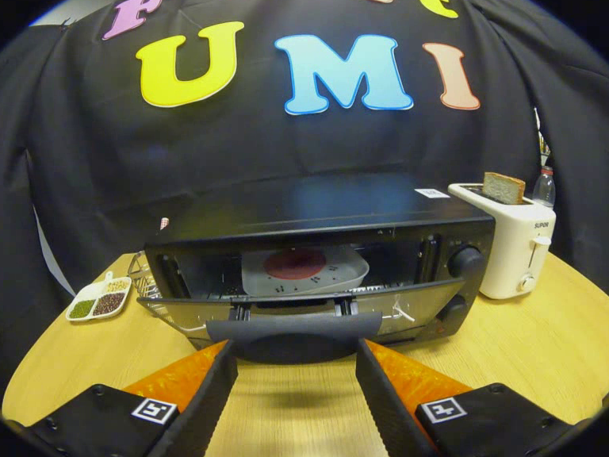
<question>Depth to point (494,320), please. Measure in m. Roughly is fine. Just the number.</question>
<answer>0.26</answer>
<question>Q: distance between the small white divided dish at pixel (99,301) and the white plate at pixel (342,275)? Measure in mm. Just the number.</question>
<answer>454</answer>
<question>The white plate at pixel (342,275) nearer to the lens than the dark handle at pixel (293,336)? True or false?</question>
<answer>False</answer>
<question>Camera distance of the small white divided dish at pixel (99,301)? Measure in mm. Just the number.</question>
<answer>365</answer>
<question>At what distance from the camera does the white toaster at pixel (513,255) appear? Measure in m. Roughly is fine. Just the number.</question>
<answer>0.26</answer>
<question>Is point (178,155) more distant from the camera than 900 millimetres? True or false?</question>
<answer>False</answer>
